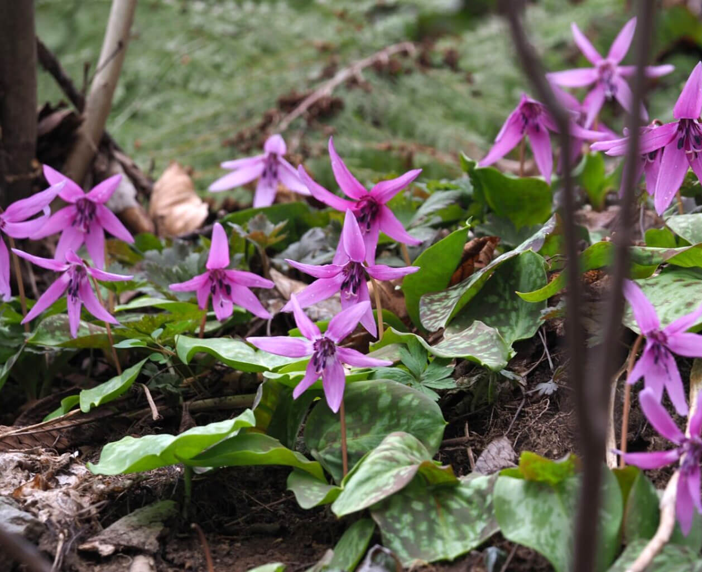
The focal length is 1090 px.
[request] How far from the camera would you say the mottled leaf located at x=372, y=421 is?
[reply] about 50.8 centimeters
